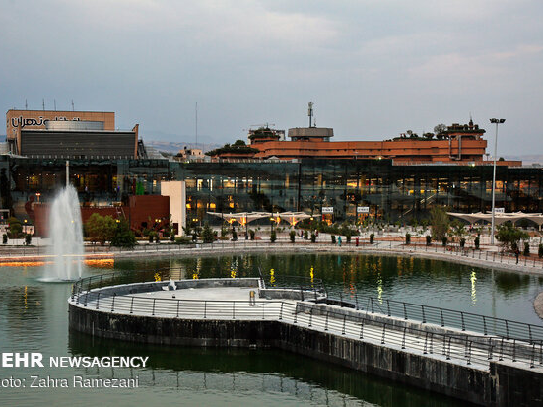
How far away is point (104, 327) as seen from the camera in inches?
1457

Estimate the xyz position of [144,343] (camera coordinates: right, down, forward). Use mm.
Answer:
(-6481, 7136, 36321)

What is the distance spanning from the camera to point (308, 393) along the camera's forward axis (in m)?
30.3

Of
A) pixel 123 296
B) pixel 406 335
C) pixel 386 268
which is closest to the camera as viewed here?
pixel 406 335

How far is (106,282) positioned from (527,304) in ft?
99.3

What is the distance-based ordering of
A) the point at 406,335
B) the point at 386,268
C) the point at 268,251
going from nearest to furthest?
the point at 406,335 → the point at 386,268 → the point at 268,251

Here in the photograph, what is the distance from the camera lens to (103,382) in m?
31.2

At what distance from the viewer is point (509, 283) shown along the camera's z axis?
56.1 m

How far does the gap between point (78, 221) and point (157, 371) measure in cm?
4392

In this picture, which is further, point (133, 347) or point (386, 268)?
point (386, 268)

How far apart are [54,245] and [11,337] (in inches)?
1280

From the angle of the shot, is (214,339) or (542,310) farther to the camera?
(542,310)

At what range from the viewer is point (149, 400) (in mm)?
29076

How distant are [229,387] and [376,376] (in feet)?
21.2

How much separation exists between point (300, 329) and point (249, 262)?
33.6 metres

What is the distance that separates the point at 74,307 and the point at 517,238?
156ft

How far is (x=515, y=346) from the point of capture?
1133 inches

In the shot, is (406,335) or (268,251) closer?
(406,335)

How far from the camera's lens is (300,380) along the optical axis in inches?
1256

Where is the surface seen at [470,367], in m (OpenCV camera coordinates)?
(7.74, 6.36, 27.75)

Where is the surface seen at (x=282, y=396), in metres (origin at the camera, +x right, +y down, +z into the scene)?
(0.45, 8.10, 29.89)

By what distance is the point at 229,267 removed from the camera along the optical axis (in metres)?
64.2

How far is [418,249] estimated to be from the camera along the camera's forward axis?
77.1 meters
